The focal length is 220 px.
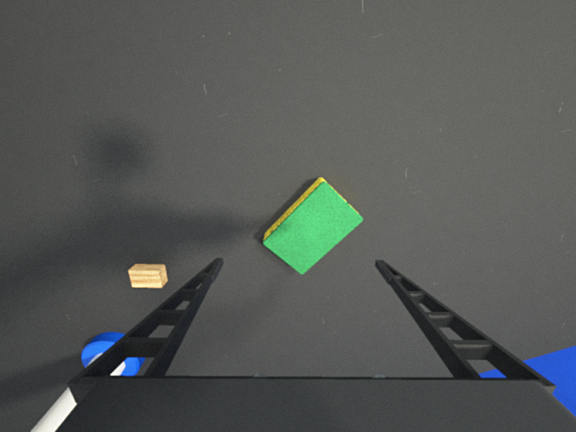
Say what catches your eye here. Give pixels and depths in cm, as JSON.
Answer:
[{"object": "sponge", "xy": [311, 226], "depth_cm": 26.4}, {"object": "block", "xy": [148, 275], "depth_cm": 29.7}]

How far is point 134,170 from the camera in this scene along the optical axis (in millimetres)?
267

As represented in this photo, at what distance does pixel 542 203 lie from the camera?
0.29m

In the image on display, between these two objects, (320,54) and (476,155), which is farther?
(476,155)

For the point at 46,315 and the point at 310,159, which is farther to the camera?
the point at 46,315

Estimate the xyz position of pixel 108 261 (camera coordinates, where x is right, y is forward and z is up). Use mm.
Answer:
(-255, 309, -64)

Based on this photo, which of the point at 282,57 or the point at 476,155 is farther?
the point at 476,155

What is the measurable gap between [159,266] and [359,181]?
296mm

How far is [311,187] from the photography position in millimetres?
267

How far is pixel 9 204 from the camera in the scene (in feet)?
0.91

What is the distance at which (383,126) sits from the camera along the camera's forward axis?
0.25 metres

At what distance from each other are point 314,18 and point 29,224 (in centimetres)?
43.1

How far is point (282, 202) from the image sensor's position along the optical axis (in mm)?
284

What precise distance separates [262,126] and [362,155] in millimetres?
125

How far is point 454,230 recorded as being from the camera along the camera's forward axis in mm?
301

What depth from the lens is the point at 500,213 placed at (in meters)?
0.29

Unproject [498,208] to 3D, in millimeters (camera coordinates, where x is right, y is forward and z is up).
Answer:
(281, 291, 10)

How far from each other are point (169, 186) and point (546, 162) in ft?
1.55
